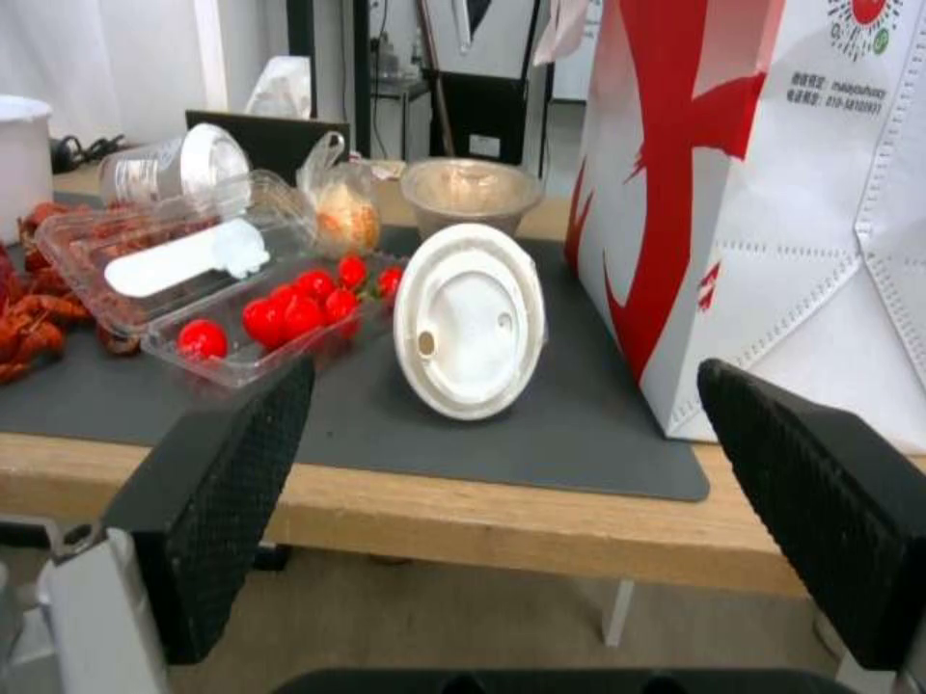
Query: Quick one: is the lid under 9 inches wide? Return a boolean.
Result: true
